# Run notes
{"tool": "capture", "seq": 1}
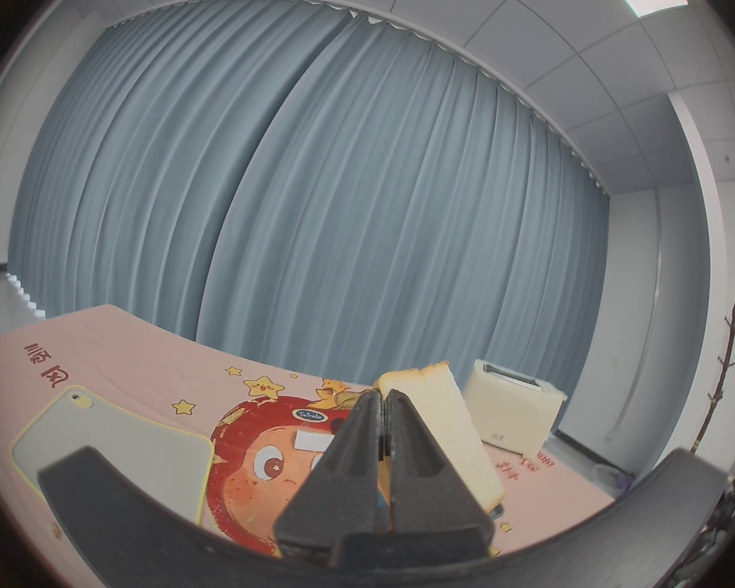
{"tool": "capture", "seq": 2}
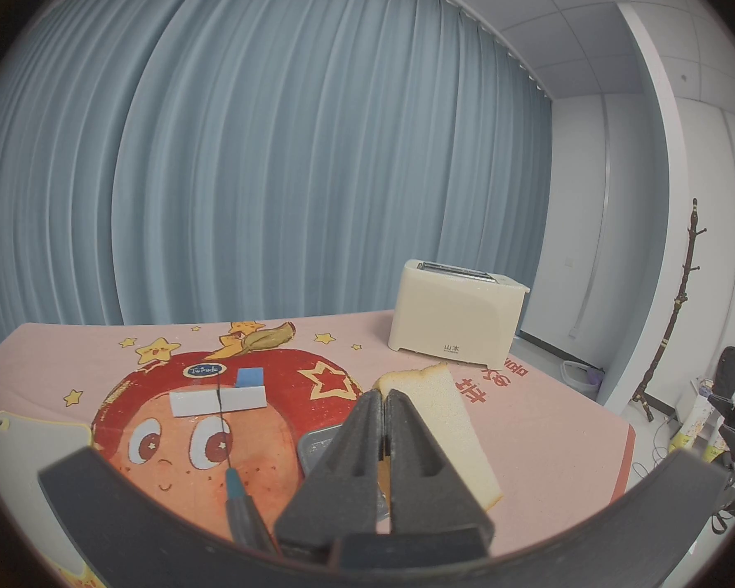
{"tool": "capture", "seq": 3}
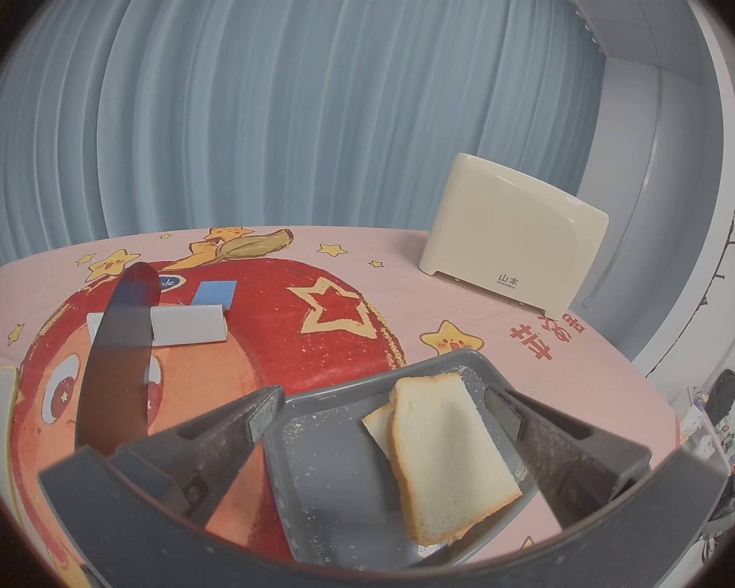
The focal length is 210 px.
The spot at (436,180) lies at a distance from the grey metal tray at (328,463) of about 1.10 m.
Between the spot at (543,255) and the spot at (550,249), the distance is 0.01 m.
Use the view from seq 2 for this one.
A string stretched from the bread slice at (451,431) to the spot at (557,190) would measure 2.71 m.
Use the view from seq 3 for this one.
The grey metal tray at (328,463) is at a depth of 0.09 m.
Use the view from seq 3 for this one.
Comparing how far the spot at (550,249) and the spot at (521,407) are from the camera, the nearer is the spot at (521,407).
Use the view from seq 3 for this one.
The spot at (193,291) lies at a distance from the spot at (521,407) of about 0.25 m.
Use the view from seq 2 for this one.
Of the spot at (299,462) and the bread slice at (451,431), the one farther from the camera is the spot at (299,462).
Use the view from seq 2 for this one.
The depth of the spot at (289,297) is 0.94 m.
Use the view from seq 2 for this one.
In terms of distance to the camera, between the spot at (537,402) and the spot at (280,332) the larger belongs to the spot at (280,332).
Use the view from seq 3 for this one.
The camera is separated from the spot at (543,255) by 0.21 m.
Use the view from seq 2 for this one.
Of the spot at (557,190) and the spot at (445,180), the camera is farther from the spot at (557,190).
